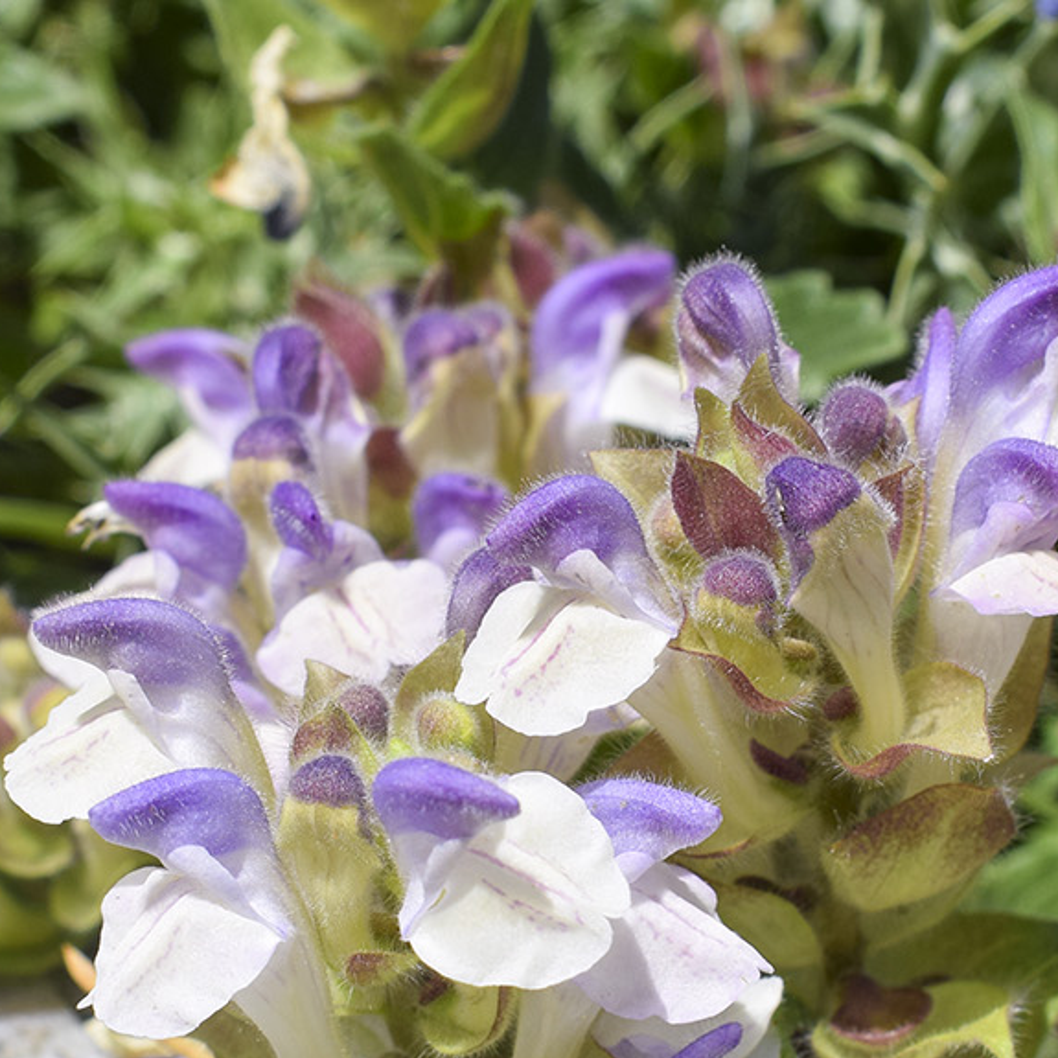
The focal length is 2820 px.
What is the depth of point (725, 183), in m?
0.322
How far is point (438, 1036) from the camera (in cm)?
20.5
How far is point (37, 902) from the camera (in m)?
0.260
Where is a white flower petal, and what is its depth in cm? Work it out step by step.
Location: (517, 895)
Endpoints: (416, 954), (609, 838)
Size in the image = √((609 - 416)² + (954 - 838)²) = 225 px
Physical size ≈ 1.5 cm
Depth = focal length · physical size / size in the image = 2820 · 1.5 / 225 = 18.8 cm
